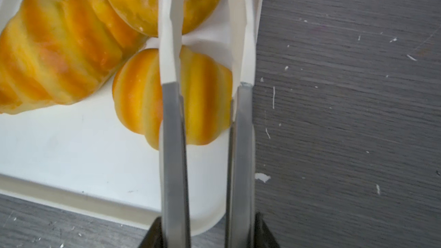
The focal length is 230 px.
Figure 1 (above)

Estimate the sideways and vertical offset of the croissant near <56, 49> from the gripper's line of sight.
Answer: Slide 0.097 meters to the left and 0.046 meters up.
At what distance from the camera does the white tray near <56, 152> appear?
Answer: Roughly 0.182 meters.
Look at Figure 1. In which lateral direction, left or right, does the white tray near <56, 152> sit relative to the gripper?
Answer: That's left.
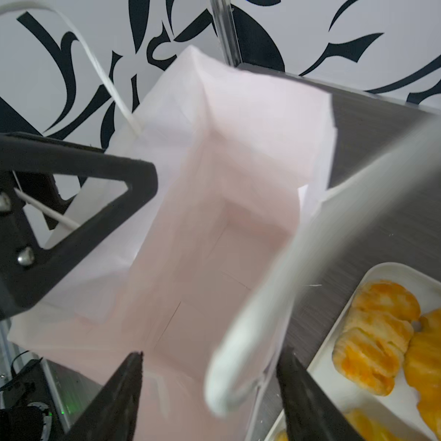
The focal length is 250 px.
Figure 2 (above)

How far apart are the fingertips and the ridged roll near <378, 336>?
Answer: Around 0.245 meters, I'd say.
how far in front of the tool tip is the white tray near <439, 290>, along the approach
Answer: Something like 0.159 meters.
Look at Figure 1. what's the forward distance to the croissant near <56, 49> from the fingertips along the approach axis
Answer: Estimated 0.086 meters.
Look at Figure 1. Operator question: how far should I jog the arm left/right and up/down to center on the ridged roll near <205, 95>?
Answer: 0.001 meters to the left and 0.026 meters up, then it's aligned.
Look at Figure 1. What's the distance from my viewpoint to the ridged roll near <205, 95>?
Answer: That's 0.138 meters.
